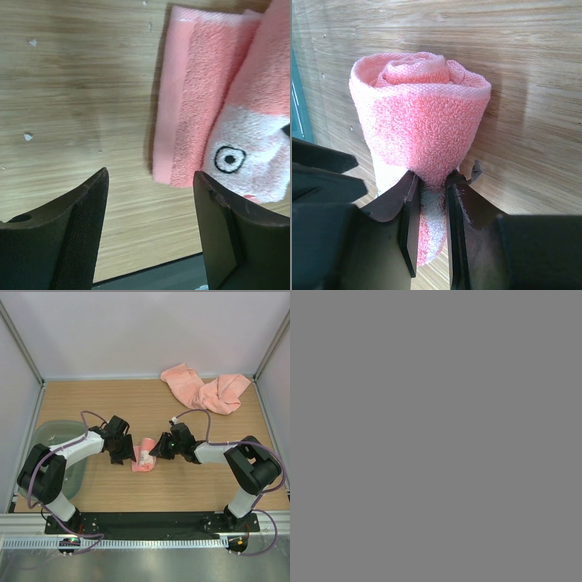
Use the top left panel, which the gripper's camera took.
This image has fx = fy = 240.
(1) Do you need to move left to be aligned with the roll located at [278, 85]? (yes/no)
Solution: No
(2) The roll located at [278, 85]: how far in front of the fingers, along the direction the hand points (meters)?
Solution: 0.017 m
